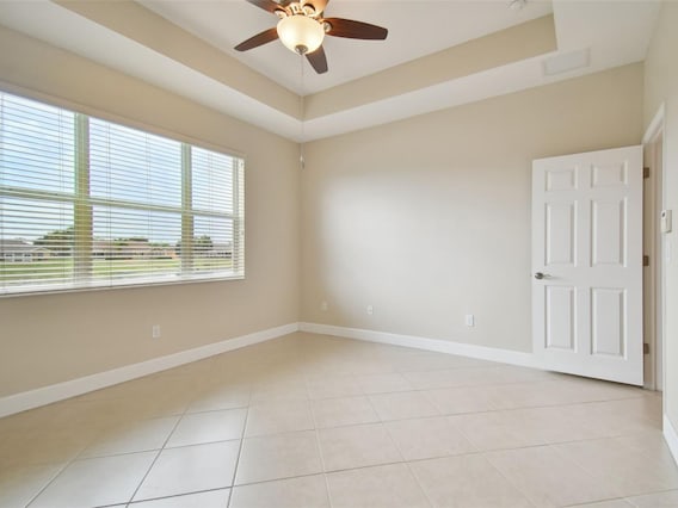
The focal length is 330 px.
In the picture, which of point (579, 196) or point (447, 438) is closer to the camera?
point (447, 438)

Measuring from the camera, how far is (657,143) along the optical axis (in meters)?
2.66

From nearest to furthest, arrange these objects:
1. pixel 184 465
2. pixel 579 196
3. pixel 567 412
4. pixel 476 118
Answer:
pixel 184 465 < pixel 567 412 < pixel 579 196 < pixel 476 118

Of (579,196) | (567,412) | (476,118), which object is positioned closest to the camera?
(567,412)

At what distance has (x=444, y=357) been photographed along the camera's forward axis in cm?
368

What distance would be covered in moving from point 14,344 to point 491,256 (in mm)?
4257

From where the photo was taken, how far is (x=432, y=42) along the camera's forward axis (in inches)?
122

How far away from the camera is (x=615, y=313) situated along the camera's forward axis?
2.81 meters

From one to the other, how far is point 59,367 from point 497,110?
4.77 m

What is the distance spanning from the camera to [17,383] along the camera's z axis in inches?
99.9

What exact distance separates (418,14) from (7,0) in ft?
9.55

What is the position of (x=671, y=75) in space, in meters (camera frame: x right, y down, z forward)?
(2.08, -1.12, 1.95)

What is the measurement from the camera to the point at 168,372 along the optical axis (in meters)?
3.35

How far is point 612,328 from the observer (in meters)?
2.82

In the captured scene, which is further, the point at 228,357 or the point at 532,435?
the point at 228,357

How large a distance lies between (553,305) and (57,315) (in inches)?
172

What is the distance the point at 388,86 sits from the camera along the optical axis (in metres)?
3.55

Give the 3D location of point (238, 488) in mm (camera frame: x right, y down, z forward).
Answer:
(-505, 1183, 1671)

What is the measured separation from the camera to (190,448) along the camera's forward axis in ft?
6.64

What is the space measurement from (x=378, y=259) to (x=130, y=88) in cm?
323

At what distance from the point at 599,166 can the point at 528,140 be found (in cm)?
73

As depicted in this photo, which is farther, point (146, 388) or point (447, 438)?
point (146, 388)

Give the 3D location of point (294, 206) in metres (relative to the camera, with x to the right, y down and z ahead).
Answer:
(-0.67, -0.72, 5.00)
